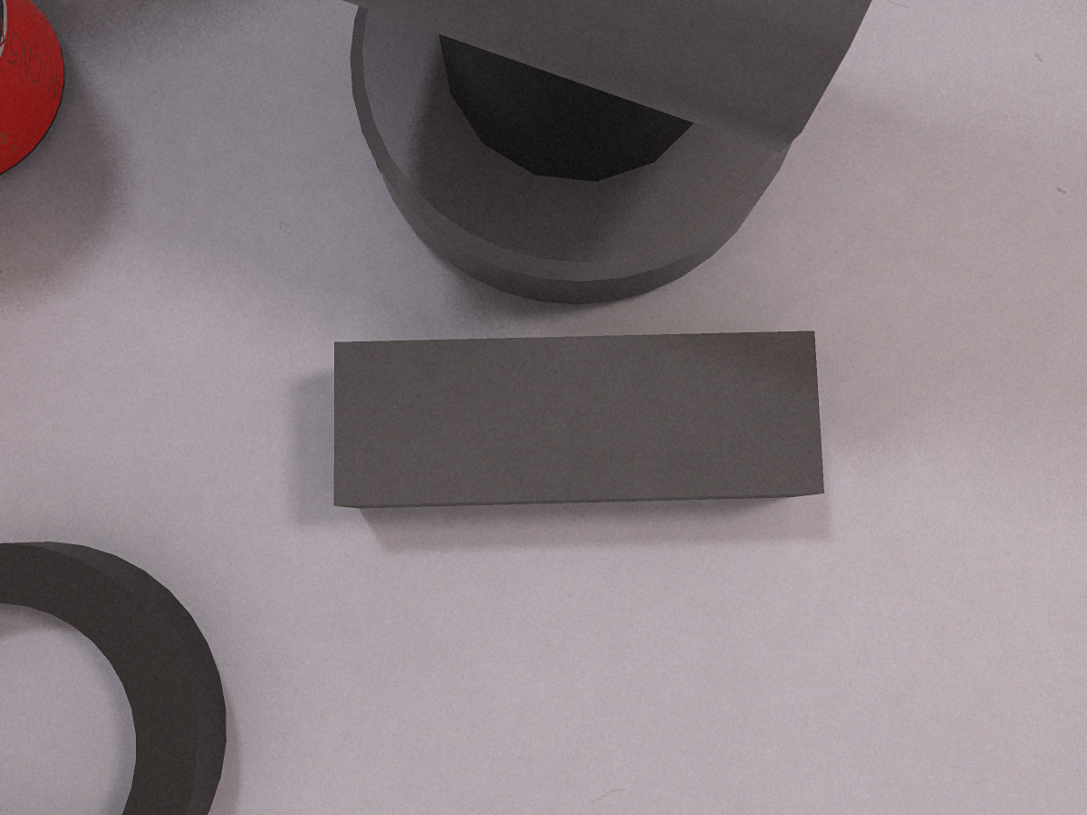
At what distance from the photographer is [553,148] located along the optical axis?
0.236m

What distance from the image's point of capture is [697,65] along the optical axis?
0.504 feet

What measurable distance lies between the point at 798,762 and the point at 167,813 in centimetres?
16.7

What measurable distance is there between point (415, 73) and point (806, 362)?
0.127m

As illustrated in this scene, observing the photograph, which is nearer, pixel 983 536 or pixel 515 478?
pixel 515 478

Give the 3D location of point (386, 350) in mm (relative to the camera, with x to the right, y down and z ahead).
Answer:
(-40, -14, 250)

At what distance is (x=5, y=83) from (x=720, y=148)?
0.629ft

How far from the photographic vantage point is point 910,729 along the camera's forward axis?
273 mm

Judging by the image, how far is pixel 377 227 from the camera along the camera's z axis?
290mm

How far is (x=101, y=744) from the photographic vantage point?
27.1 cm

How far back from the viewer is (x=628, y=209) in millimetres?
255

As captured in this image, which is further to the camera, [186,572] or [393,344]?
[186,572]

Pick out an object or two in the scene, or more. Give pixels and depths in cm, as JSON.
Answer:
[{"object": "block", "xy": [576, 419], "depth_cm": 24.9}]

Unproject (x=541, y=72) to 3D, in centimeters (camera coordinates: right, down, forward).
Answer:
(0.0, -6.8, 19.8)

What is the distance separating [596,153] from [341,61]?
10.4cm

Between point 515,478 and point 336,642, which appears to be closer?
point 515,478

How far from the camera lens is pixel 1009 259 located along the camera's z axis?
290mm

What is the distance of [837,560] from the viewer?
0.279 m
